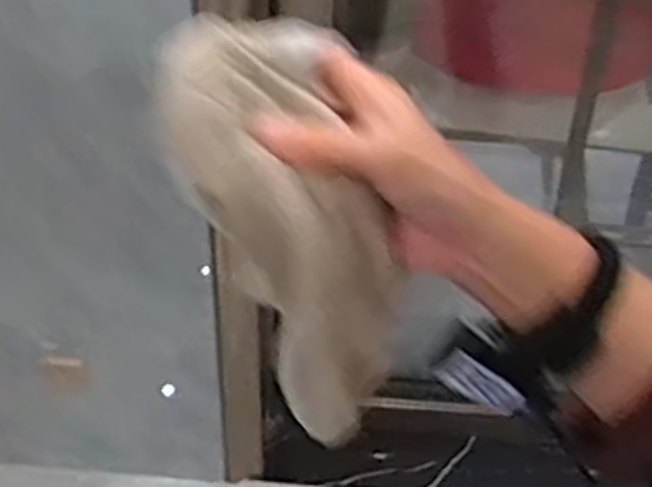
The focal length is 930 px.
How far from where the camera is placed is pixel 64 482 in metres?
1.98

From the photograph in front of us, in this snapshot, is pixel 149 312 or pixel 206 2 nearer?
pixel 206 2

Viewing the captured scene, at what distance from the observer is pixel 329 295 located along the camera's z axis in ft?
1.50

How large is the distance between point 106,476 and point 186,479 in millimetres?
164

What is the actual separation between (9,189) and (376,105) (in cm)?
121.1

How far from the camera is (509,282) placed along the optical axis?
0.46 metres

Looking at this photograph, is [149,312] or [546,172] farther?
[546,172]

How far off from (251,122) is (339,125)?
44 mm

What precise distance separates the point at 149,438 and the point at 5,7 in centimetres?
97.3

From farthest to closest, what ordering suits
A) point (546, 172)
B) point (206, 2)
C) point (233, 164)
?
1. point (546, 172)
2. point (206, 2)
3. point (233, 164)

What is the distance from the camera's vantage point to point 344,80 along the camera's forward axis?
1.567ft

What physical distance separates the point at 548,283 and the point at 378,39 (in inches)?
81.48

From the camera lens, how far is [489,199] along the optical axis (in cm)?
44.7

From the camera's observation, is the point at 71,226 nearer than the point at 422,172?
No

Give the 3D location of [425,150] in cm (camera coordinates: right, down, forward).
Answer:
(4.7, -4.4, 44.0)

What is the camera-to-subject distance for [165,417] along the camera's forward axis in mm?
1923

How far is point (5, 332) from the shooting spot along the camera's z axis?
5.857 ft

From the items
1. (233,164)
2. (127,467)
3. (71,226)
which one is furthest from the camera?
(127,467)

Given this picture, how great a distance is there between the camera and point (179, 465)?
78.61 inches

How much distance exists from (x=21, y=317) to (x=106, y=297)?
168 millimetres

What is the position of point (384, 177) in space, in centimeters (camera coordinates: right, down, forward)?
(2.8, -3.1, 44.1)

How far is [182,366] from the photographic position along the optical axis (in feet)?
6.03

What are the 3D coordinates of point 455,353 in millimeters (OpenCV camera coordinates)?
(69, 59, 497)
